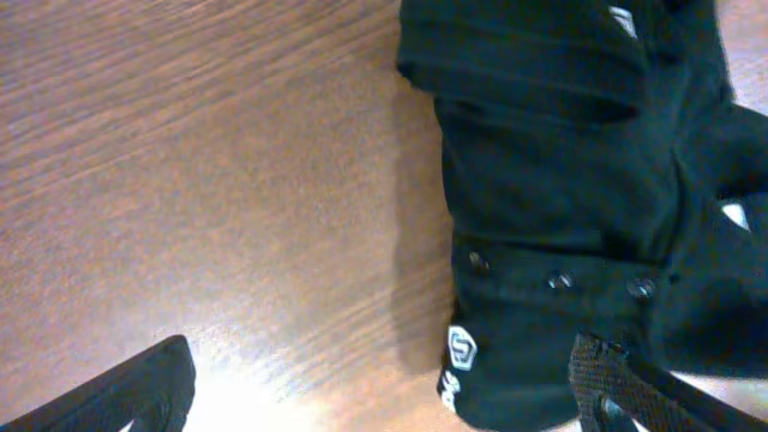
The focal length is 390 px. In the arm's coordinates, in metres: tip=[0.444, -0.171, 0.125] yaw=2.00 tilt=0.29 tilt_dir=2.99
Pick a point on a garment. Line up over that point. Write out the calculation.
Garment: pixel (604, 144)
Going straight down, the gripper lands at: (346, 226)
Gap right in the image ≈ 0.108 m
Gap up in the image ≈ 0.048 m
Image right, in the arm's axes = (cos(yaw), sin(yaw)) = (cos(2.00), sin(2.00)) = (-0.416, 0.909)
Image up, in the arm's axes = (-sin(yaw), cos(yaw)) = (-0.909, -0.416)
Move = gap right × image right + gap up × image up = 0.108 × (-0.416, 0.909) + 0.048 × (-0.909, -0.416) = (-0.089, 0.078) m
New position = tip + move = (0.444, -0.171) + (-0.089, 0.078) = (0.355, -0.093) m
Distance to move = √((-0.089)² + 0.078²) = 0.118 m
Lined up to begin with (within 0.02 m)? 0.118 ≥ 0.02, so no
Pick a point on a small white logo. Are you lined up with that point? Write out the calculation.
Small white logo: pixel (462, 347)
Going straight down, the gripper lands at: (346, 226)
Gap right in the image ≈ 0.058 m
Gap up in the image ≈ -0.060 m
Image right, in the arm's axes = (cos(yaw), sin(yaw)) = (cos(2.00), sin(2.00)) = (-0.416, 0.909)
Image up, in the arm's axes = (-sin(yaw), cos(yaw)) = (-0.909, -0.416)
Move = gap right × image right + gap up × image up = 0.058 × (-0.416, 0.909) + (-0.060) × (-0.909, -0.416) = (0.030, 0.078) m
New position = tip + move = (0.444, -0.171) + (0.030, 0.078) = (0.474, -0.093) m
Distance to move = √(0.030² + 0.078²) = 0.084 m
Lined up (within 0.02 m)? 0.084 ≥ 0.02, so no
